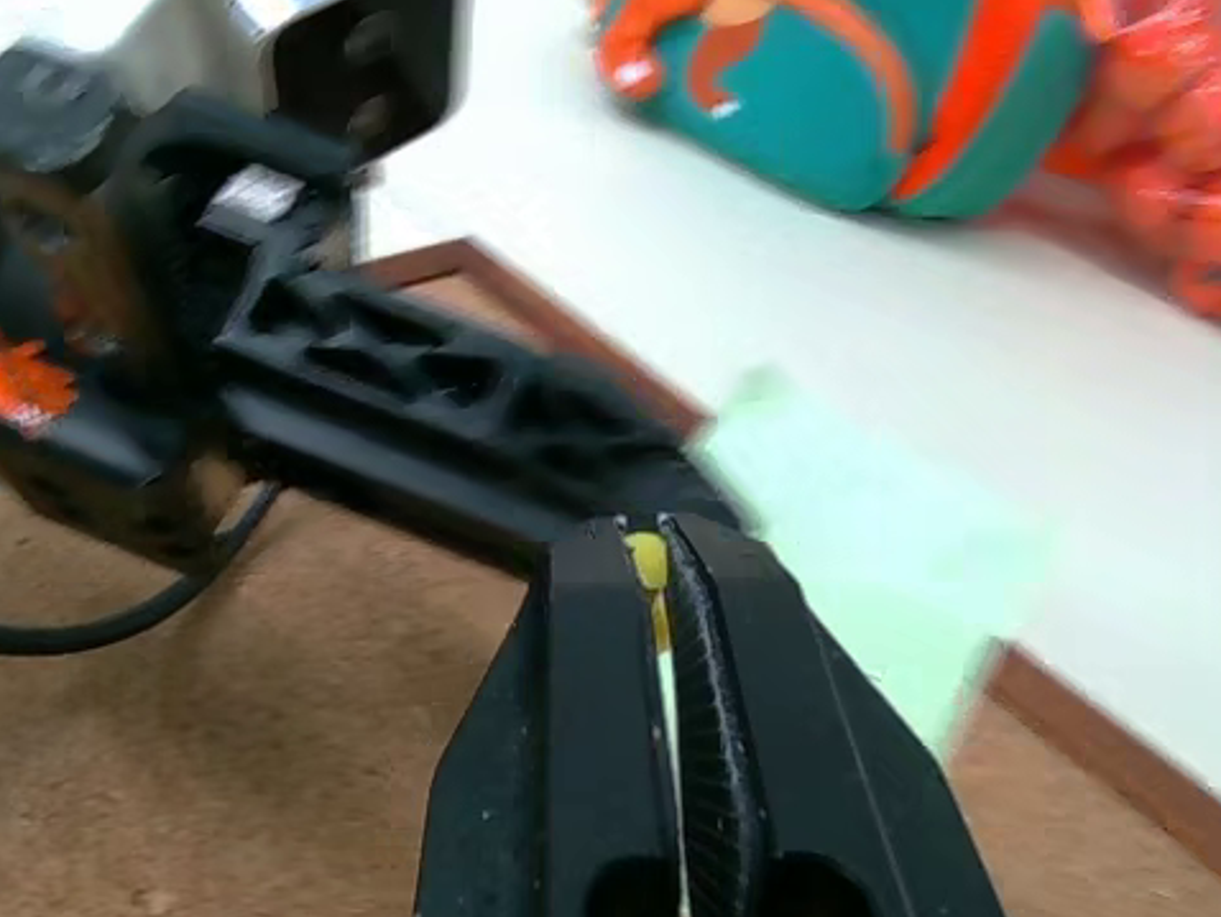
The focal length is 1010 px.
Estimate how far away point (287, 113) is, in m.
0.169
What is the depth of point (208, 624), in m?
0.225
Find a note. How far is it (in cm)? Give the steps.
Location: (859, 547)
Endpoints: (707, 474), (997, 643)
Size in pixels = √((997 − 707)² + (643 − 474)²) = 336 px
Physical size ≈ 5.0 cm
Distance = focal length × physical size / size in pixels = 1010 × 5.0 / 336 = 15.0 cm
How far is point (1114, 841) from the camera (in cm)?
21.4
